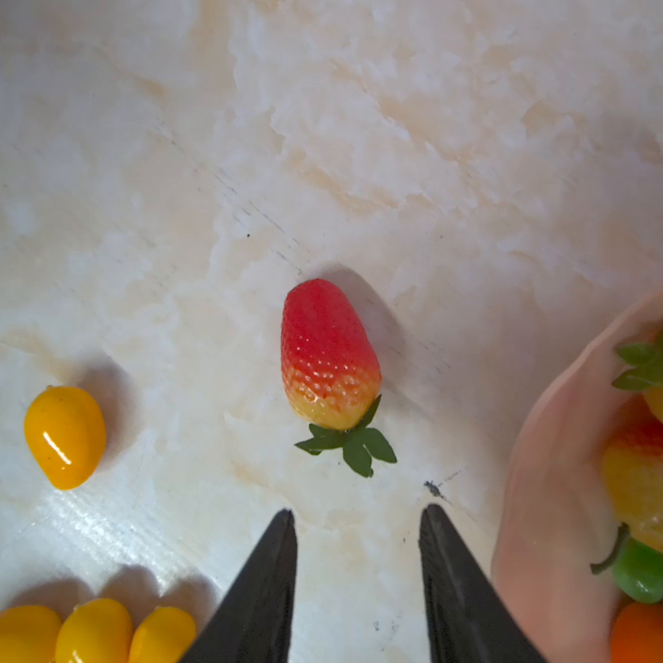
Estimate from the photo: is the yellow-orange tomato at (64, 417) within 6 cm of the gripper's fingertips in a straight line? no
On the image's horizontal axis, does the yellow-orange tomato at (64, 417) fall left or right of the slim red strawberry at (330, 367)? left
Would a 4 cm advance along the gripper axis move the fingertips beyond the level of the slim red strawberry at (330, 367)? no
